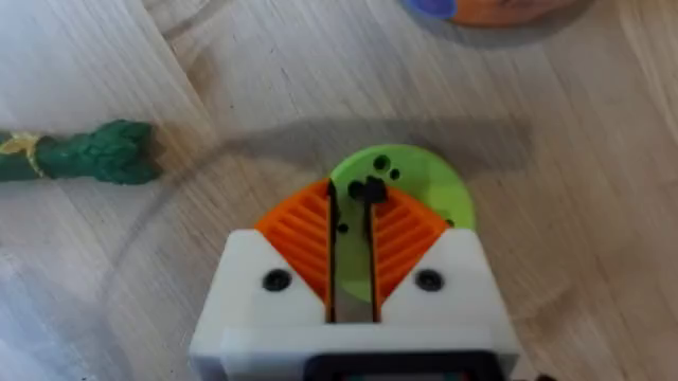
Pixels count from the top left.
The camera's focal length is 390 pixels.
(1) What's the distance to the screw at pixel (369, 191) from the camera position? Answer in a sentence.
Solution: The screw at pixel (369, 191) sits about 7.1 in away.
(2) What's the distance to point (549, 308) from the camera position? Answer in a sentence.
Solution: Point (549, 308) sits about 9.5 in away.
(3) What's the distance to the toy vegetable at pixel (91, 153) from the camera position? Answer in a sentence.
Solution: The toy vegetable at pixel (91, 153) sits about 7.5 in away.
